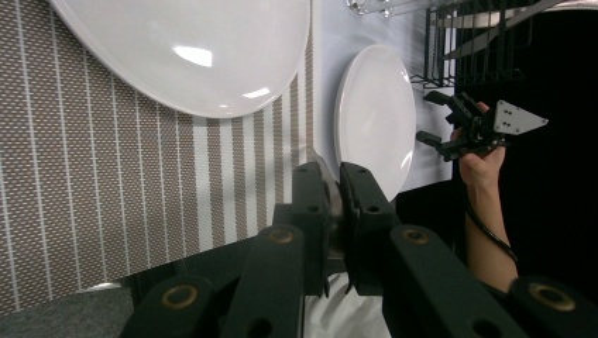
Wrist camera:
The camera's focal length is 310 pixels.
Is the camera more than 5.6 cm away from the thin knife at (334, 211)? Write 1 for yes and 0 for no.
1
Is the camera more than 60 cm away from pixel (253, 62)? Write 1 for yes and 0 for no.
0
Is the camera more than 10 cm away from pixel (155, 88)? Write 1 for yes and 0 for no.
1
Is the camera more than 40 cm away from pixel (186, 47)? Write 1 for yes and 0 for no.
0
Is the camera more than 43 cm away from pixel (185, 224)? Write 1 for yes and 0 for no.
0
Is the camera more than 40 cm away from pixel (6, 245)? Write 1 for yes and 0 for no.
0
